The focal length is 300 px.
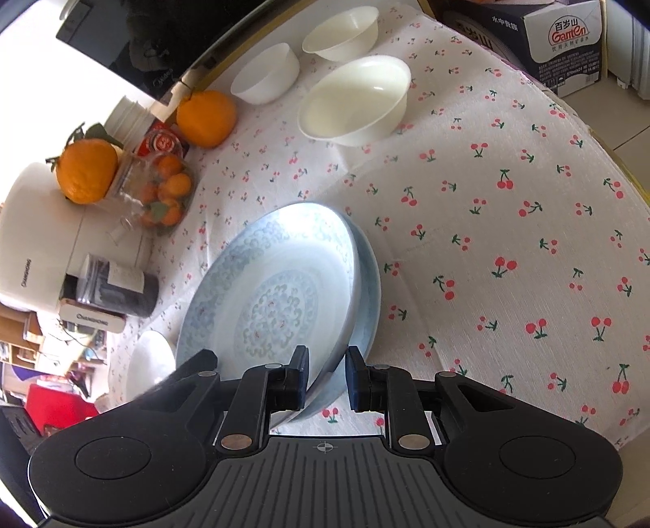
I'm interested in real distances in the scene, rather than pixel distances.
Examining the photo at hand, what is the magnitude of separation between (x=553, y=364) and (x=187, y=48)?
1.791 feet

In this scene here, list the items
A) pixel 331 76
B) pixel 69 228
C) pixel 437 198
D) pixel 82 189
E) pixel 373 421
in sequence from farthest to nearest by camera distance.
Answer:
pixel 69 228
pixel 82 189
pixel 331 76
pixel 437 198
pixel 373 421

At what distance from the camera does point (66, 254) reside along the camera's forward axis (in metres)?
0.332

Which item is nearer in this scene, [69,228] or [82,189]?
[82,189]

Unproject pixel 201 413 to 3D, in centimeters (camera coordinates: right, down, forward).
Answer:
(-3.2, 3.4, 6.9)

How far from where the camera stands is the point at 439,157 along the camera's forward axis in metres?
0.218

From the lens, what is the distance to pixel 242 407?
6.9 cm

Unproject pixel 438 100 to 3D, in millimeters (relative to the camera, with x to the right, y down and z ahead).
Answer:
(105, -168, 233)

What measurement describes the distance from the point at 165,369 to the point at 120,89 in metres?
0.508

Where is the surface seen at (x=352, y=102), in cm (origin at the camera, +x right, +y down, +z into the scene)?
(2.7, -18.6, 27.7)

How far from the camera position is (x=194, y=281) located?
35.0 centimetres

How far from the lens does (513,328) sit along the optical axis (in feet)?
0.517

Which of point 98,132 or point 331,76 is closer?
point 331,76

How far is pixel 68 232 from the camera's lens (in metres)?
0.330

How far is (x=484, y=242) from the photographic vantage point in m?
0.183

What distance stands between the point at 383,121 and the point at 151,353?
385 millimetres

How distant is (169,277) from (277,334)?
0.925ft

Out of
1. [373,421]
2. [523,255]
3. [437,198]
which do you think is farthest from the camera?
[437,198]

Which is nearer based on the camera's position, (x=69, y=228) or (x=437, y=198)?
(x=437, y=198)

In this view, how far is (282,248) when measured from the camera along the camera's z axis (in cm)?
21.8

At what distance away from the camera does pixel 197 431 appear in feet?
0.209

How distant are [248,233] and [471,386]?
192mm

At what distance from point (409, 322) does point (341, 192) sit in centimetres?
13.2
